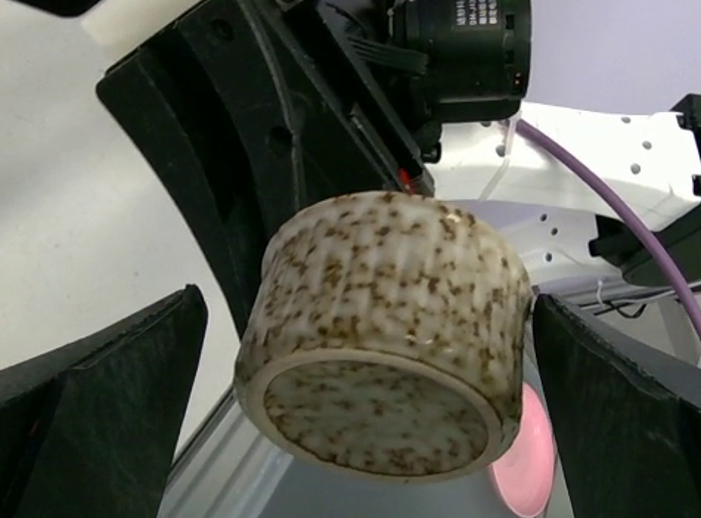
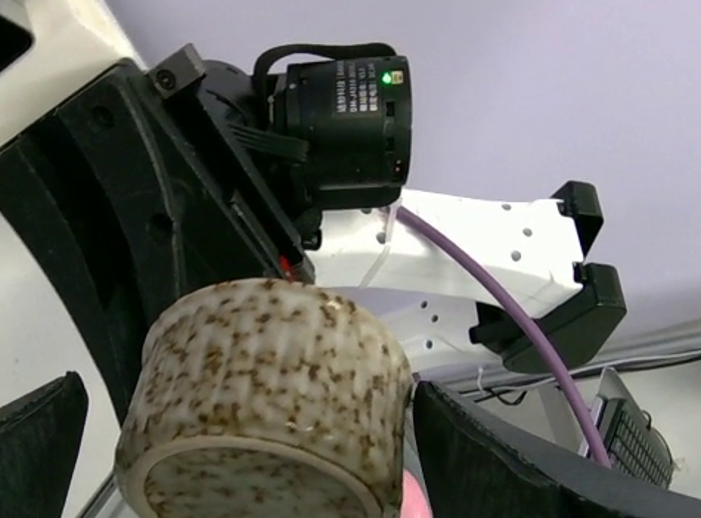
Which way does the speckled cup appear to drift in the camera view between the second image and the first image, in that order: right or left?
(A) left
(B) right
B
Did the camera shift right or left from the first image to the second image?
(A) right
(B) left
A
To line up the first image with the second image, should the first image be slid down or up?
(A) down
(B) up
A
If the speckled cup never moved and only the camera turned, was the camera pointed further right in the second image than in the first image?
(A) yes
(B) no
A
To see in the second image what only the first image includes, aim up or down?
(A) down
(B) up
A
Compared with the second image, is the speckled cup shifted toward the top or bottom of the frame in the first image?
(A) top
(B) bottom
A
